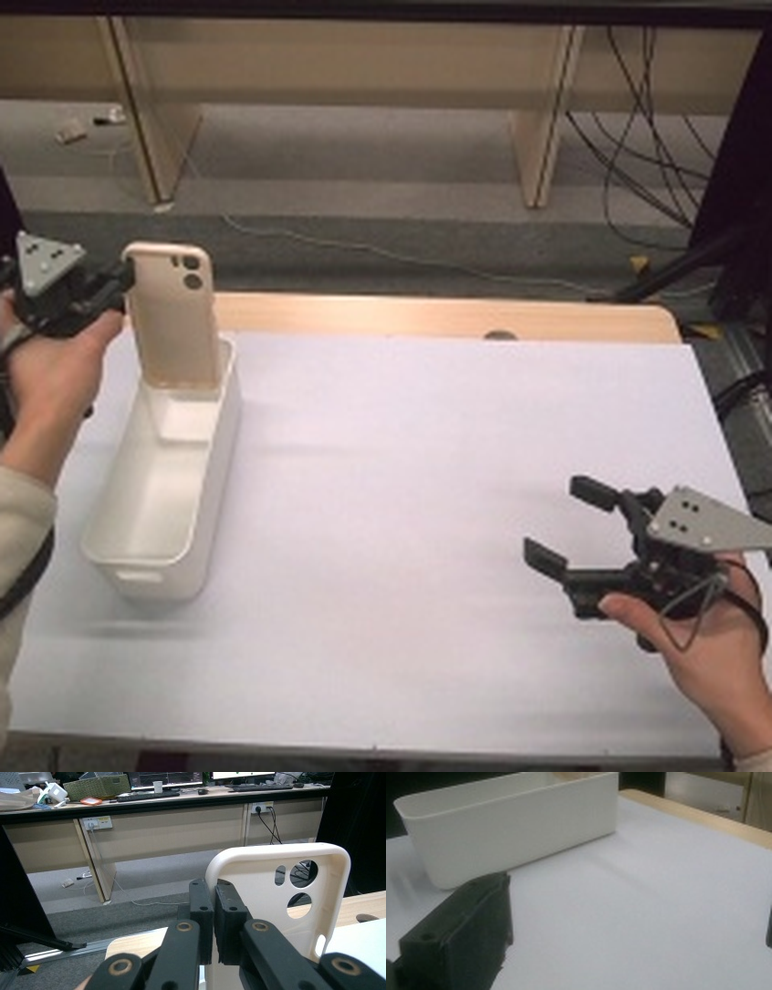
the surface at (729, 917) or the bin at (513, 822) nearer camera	The surface at (729, 917)
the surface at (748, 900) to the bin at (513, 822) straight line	27.8 centimetres
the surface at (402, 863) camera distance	48.3 centimetres
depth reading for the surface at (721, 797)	249.0 centimetres
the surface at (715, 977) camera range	26.3 centimetres
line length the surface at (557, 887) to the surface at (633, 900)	9.2 centimetres
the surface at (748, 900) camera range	34.0 centimetres
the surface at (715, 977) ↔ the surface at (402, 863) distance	42.6 centimetres
